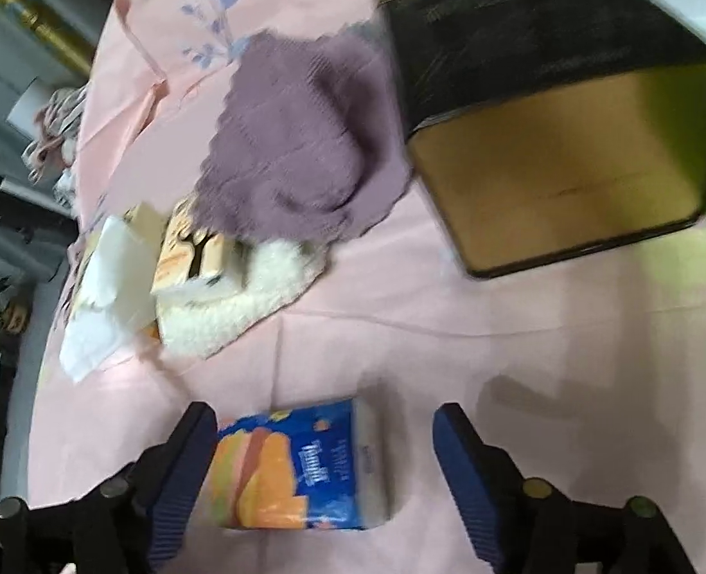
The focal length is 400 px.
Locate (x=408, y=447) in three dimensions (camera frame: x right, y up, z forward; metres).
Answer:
(0.023, -0.064, 0.150)

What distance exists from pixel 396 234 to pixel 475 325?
69mm

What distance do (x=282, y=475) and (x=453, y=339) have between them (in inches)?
3.51

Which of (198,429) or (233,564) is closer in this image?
(198,429)

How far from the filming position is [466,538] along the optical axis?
4.74 inches

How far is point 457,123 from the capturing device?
0.106 m

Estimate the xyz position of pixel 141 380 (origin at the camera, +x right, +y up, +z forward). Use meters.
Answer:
(-0.155, -0.068, 0.254)

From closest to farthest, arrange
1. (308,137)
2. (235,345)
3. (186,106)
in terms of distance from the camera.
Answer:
(308,137)
(235,345)
(186,106)

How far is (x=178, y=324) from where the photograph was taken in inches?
8.76

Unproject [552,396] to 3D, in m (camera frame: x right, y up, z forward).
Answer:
(0.077, -0.040, 0.132)

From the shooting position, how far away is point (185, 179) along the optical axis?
361 mm

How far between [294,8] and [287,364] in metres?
0.478

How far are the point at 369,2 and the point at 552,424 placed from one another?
1.510 feet

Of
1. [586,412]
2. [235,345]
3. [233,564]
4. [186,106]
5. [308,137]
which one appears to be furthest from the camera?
[186,106]

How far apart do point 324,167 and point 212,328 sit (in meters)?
0.112

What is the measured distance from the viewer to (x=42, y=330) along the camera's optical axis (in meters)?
1.544

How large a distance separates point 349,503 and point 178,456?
0.067 metres

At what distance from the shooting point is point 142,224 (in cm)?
28.6

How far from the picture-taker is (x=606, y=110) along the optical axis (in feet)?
0.313

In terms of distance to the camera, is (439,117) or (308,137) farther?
(308,137)

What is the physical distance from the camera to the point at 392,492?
0.469 ft

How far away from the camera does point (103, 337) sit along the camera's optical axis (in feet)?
0.734

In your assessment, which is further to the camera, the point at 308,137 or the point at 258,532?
the point at 308,137
